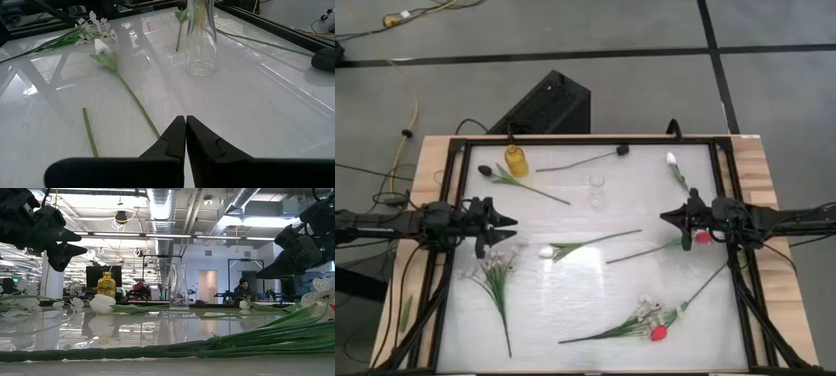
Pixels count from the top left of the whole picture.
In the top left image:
Estimate the sideways and vertical offset of the bare stem at x=90, y=140 from the gripper's line of sight. No need to be exact.
Left: 12 cm / down: 8 cm.
If the hand keeps moving straight where it points, how far until the fingertips are level with the bare stem at x=90, y=140? No need to be exact.
9 cm.
